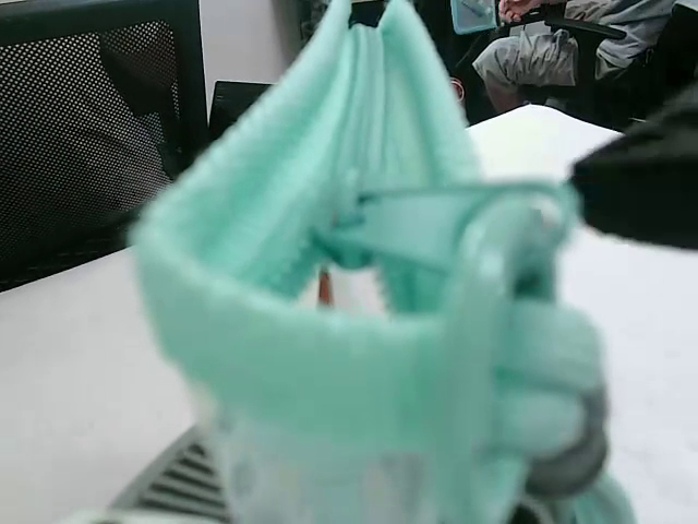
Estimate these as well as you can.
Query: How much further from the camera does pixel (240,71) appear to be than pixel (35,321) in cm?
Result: The distance from the camera to pixel (240,71) exceeds that to pixel (35,321) by 170.7 cm.
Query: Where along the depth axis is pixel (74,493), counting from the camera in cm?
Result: Pixel (74,493) lies at roughly 25.1 cm from the camera.
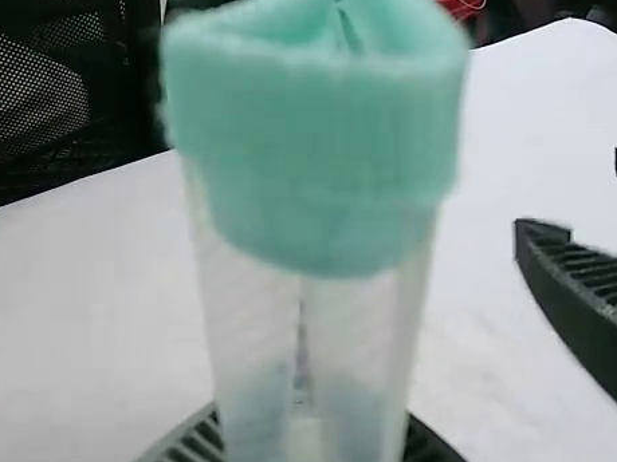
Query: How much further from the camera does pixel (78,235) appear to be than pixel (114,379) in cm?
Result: The distance from the camera to pixel (78,235) exceeds that to pixel (114,379) by 8.4 cm.
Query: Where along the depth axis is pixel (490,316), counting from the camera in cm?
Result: Pixel (490,316) lies at roughly 31.2 cm from the camera.
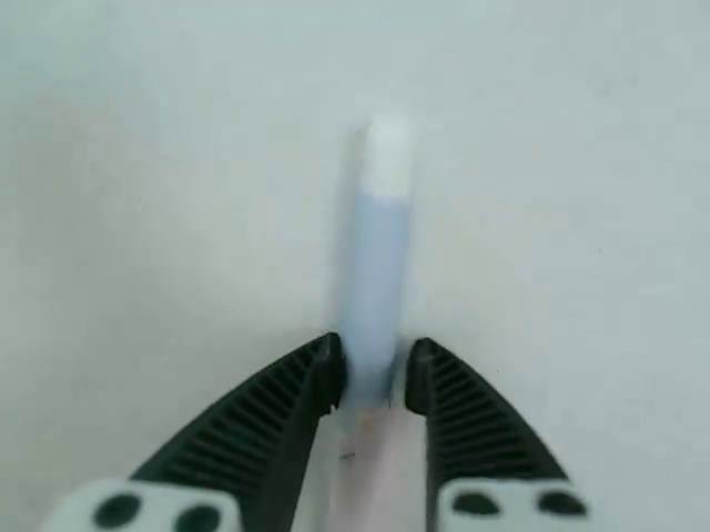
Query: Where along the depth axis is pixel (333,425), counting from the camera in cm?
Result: Pixel (333,425) lies at roughly 15.9 cm from the camera.
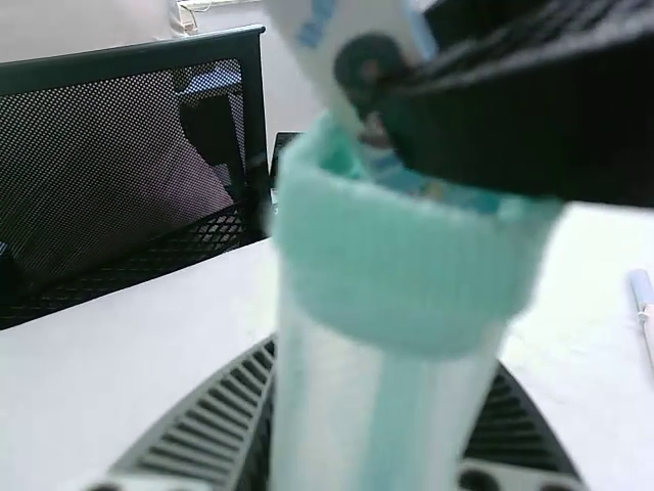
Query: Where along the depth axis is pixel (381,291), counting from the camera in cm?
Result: Pixel (381,291) lies at roughly 6.4 cm from the camera.
